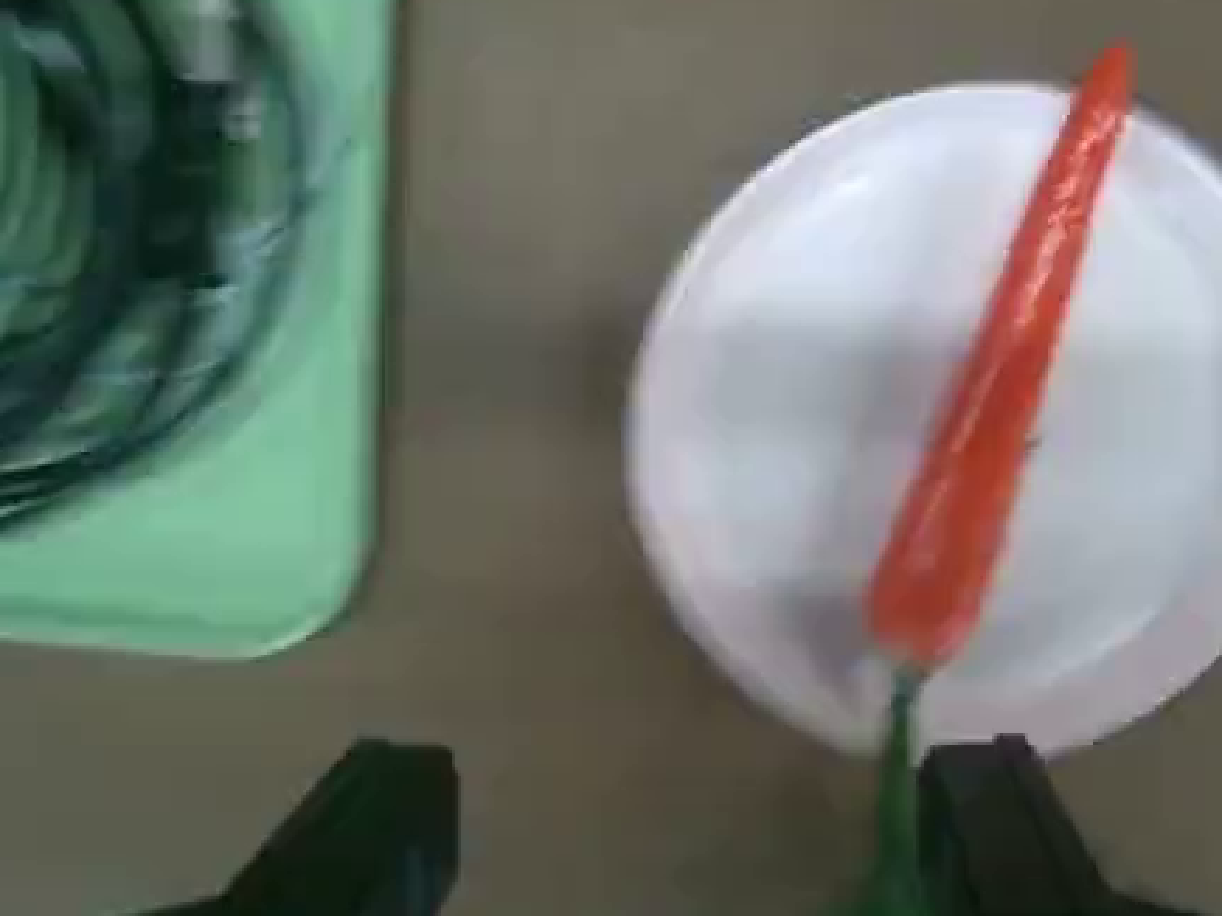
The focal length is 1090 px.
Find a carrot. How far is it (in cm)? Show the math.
Pixel: (945, 540)
Edge pixels: (901, 655), (1131, 81)
Size in the image = √((1131 − 901)² + (655 − 81)²) = 618 px
True size ≈ 16.3 cm
Depth = focal length × true size / size in the image = 1090 × 16.3 / 618 = 28.7 cm
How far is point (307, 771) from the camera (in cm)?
31.7
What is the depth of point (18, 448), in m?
0.28
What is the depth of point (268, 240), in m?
0.28
